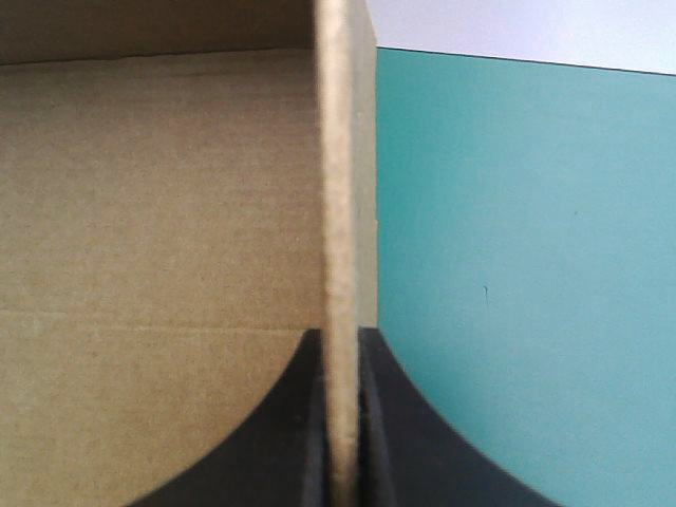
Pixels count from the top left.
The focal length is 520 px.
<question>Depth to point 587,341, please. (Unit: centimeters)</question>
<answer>In camera coordinates, point 587,341 has a depth of 35.2 centimeters.</answer>
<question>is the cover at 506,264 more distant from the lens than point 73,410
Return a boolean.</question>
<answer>True</answer>
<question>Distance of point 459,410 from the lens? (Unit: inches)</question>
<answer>In camera coordinates, point 459,410 has a depth of 14.0 inches.</answer>
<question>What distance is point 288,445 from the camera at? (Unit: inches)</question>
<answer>In camera coordinates, point 288,445 has a depth of 2.9 inches.</answer>
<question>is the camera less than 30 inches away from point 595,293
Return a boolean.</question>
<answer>True</answer>
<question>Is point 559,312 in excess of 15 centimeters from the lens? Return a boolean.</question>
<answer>True</answer>
